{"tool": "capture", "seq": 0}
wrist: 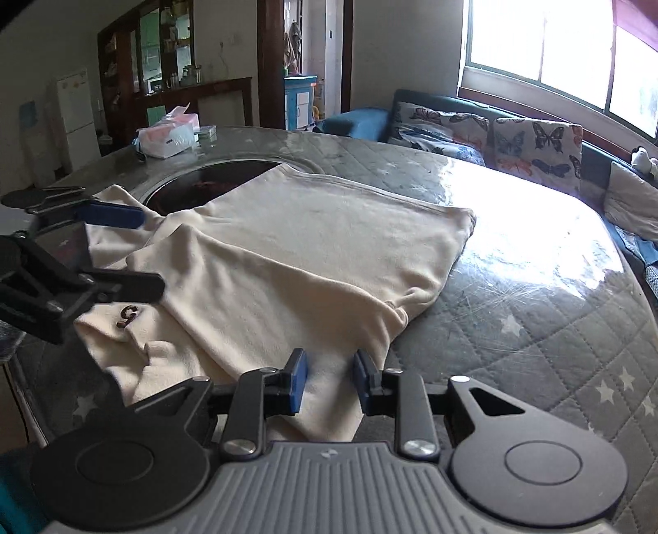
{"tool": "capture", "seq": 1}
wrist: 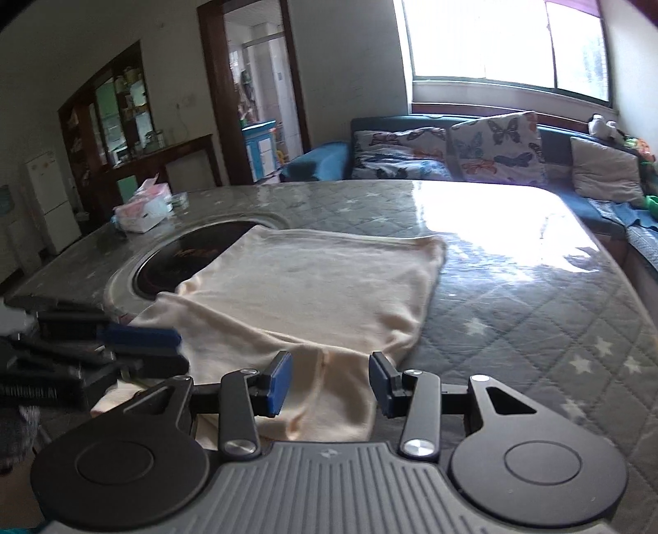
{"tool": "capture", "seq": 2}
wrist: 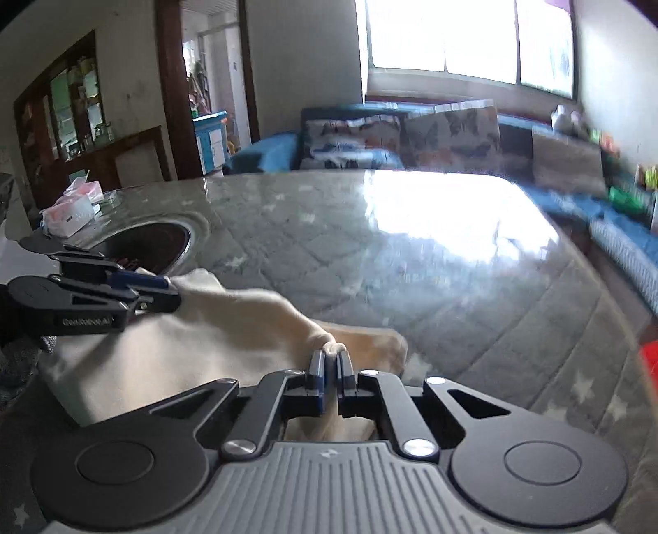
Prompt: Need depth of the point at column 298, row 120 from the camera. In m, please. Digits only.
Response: 1.928

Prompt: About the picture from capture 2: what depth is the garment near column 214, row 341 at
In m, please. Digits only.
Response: 0.181

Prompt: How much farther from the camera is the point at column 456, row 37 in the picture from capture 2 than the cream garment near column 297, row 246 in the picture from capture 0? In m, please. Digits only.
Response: 1.534

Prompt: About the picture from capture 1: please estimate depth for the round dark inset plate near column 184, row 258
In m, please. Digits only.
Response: 0.442

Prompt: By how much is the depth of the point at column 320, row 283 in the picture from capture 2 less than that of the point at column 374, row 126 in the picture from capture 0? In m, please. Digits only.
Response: 1.273

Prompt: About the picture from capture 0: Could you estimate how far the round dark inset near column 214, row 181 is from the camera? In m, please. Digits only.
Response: 0.423

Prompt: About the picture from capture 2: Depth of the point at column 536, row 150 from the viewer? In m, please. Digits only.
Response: 1.499

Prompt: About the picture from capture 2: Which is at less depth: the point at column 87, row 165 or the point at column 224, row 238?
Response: point at column 224, row 238

